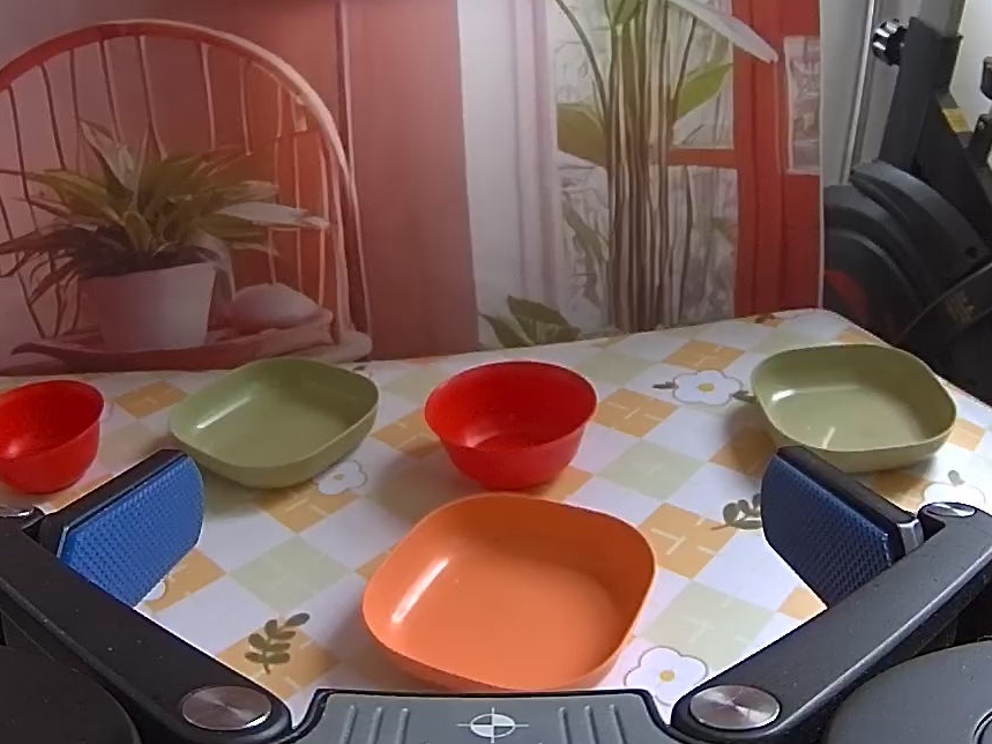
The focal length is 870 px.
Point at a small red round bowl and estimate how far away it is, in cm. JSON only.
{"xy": [512, 423], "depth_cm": 63.6}
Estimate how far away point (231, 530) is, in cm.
54.9
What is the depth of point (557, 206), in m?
0.883
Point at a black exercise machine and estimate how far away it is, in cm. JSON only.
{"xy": [929, 261], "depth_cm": 87.6}
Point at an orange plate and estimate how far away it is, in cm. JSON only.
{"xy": [506, 589], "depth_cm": 47.9}
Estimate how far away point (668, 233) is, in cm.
90.8
